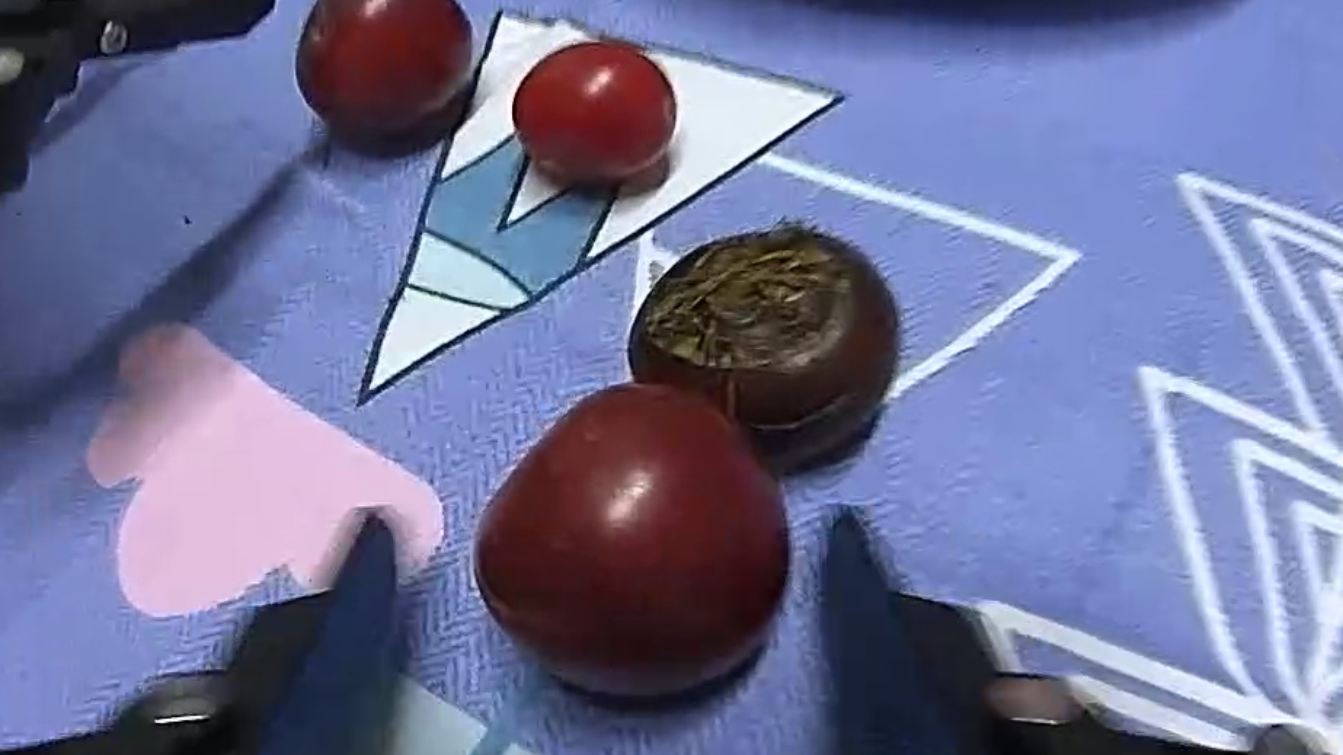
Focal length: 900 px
How wide should I open the fingers to get around the cherry tomato near (595, 111) in metres? Answer in a sentence.
Answer: The real-world width of the cherry tomato near (595, 111) is close to 0.031 meters.
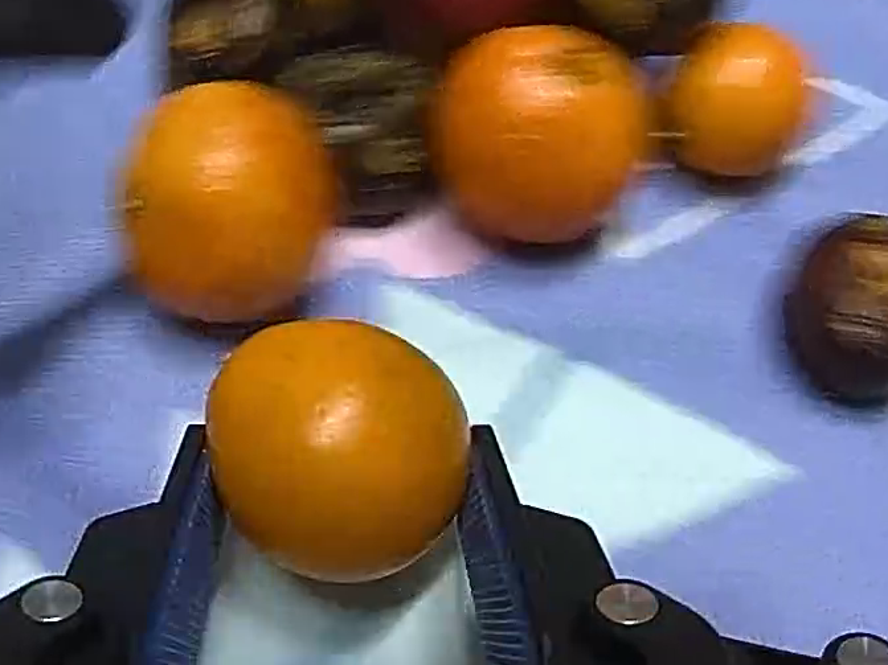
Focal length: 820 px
How wide should I open the fingers to get around the smooth orange near (334, 426) in metres? Answer in a sentence.
Answer: The real-world width of the smooth orange near (334, 426) is close to 0.034 meters.
